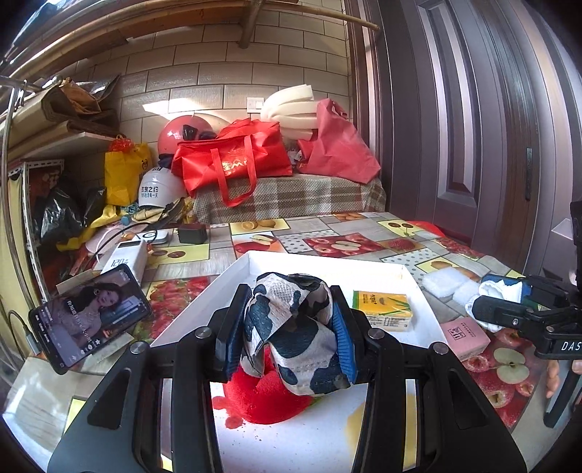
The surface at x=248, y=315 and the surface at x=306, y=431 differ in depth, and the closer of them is the surface at x=248, y=315.
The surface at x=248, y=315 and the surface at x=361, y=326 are 1.8 inches apart.
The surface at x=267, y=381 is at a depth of 4.8 inches.
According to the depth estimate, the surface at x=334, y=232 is 23.2 inches from the camera.
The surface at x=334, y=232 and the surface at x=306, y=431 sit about 19.9 inches from each other.
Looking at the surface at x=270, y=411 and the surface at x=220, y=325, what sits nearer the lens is the surface at x=220, y=325.
